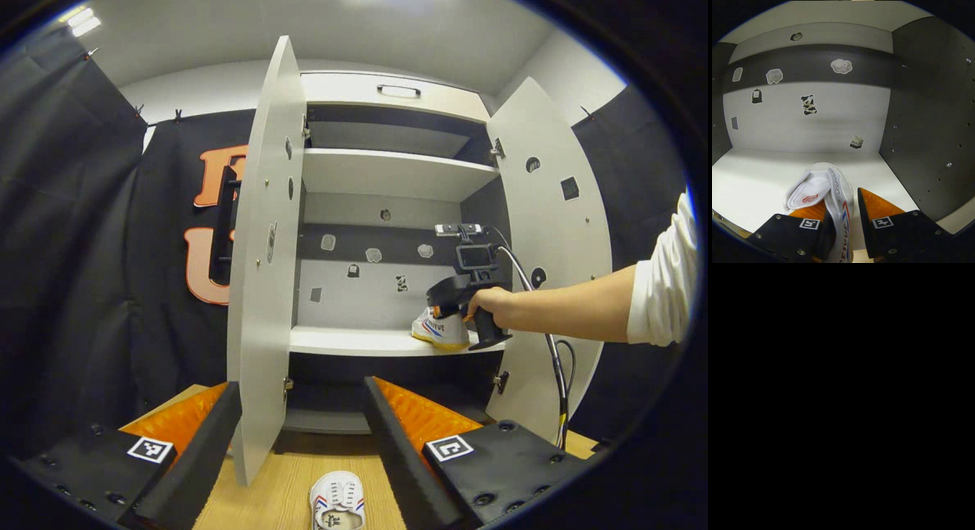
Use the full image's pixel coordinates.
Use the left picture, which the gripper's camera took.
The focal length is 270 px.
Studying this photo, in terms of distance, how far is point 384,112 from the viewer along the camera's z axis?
554mm

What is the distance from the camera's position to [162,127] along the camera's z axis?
2.553 ft

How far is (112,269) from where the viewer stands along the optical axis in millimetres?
565

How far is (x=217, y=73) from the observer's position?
1.07m

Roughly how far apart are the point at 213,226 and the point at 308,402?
0.70 metres

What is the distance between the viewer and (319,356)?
2.254 ft

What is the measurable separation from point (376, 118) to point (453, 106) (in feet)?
0.72

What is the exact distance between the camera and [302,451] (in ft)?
1.62

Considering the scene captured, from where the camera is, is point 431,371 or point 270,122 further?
point 431,371

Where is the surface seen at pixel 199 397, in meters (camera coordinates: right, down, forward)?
(-0.079, 0.083, 0.106)

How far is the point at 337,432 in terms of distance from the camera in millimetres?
459

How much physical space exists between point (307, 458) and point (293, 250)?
56.3 cm

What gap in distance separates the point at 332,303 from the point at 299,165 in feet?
1.49

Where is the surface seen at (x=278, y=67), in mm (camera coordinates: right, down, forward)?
(-83, -308, 251)

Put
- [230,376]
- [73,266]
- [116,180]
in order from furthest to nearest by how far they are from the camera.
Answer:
[116,180]
[73,266]
[230,376]

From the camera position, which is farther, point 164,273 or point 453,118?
point 164,273

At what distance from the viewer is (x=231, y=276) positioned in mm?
208
